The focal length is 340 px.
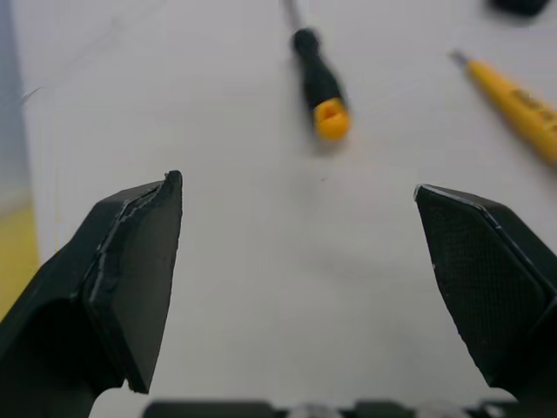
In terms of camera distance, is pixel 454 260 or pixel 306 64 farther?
pixel 306 64

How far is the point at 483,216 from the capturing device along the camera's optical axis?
0.230ft

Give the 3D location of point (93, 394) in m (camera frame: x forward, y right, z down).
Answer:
(0.063, -0.035, 0.035)

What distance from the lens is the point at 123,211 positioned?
6.8 cm

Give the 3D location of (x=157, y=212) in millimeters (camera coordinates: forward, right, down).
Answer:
(76, -27, 1)

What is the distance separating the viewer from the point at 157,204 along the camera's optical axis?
7.6 cm

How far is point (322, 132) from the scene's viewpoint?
0.205 m

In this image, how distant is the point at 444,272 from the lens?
8.6 centimetres

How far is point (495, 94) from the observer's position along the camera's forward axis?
0.188 metres

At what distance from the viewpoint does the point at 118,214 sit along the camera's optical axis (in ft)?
0.219

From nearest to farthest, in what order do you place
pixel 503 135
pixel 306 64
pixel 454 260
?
pixel 454 260 → pixel 503 135 → pixel 306 64

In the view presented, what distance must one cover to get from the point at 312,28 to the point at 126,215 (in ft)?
0.840

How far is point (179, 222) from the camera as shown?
0.315 ft

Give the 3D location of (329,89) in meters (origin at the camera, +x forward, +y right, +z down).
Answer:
(0.210, 0.031, -0.073)

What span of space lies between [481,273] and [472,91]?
0.556 feet

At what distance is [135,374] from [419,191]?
0.275ft

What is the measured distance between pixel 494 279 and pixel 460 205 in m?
0.019

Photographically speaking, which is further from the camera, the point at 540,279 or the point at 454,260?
the point at 454,260

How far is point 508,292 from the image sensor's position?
0.062 m

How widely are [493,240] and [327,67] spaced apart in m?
0.212

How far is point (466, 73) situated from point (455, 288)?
0.176 m

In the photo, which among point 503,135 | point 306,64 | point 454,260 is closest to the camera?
point 454,260
